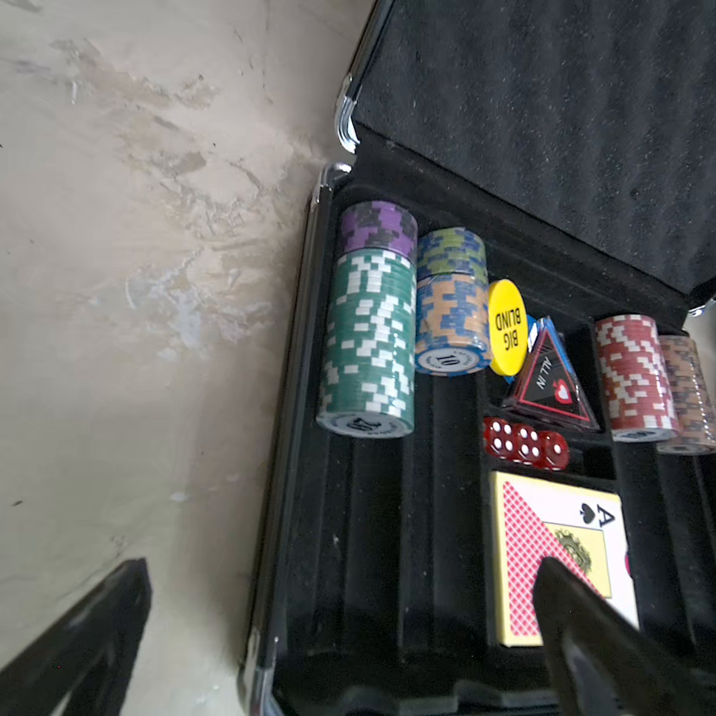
Pointing the fingers straight at the slim case at column 343, row 121 calls for a shift of 0.001 metres to the right and 0.092 metres up.
Measured along the approach axis, the fingertips are short of the slim case at column 343, row 121 by 0.152 metres.
